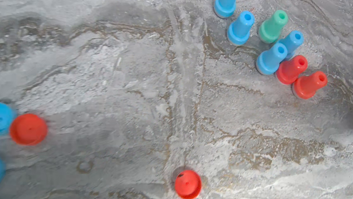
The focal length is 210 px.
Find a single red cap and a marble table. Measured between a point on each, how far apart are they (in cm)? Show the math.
Single red cap: at (188, 184), depth ≈ 20.5 cm
Marble table: at (100, 59), depth ≈ 21.4 cm
Gap across the image ≈ 14.7 cm
Depth gap = 21.4 − 20.5 = 0.9 cm
Total distance = √(gap across the image² + depth gap²) = √(14.7² + 0.9²) = 14.7 cm
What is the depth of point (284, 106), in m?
0.25
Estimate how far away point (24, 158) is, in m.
0.18
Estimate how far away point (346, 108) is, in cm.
26.7
